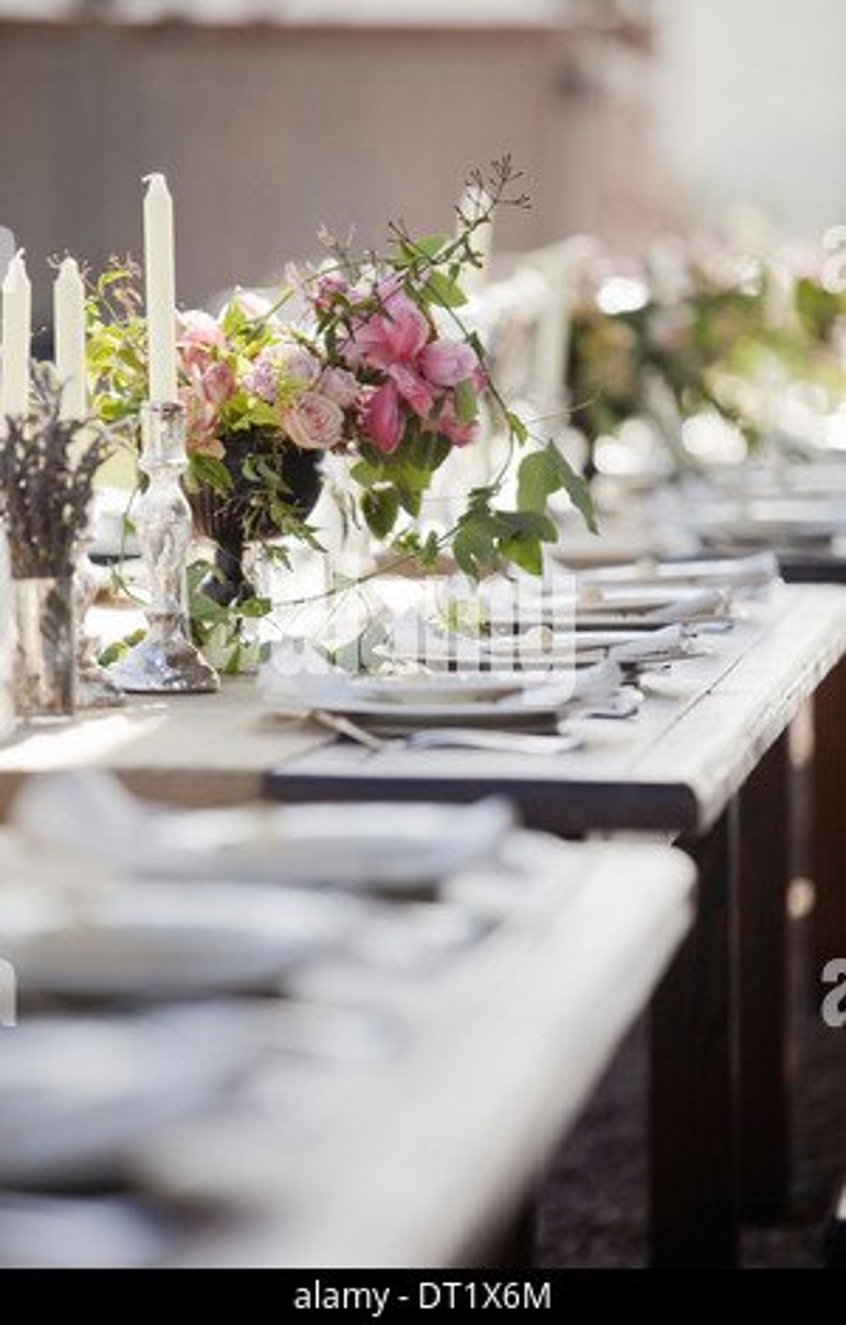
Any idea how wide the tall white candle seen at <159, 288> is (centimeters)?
Roughly 2.1 centimeters.

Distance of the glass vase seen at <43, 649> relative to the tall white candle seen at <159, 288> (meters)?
They're about 0.390 meters apart.

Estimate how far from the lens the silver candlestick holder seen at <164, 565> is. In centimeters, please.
Maybe 306.0 centimeters.

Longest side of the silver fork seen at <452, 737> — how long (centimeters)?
Around 20.1 centimeters, longest side.

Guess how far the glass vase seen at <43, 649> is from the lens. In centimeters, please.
276.5 centimeters or so.

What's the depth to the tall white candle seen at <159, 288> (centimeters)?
Roughly 300.1 centimeters from the viewpoint.

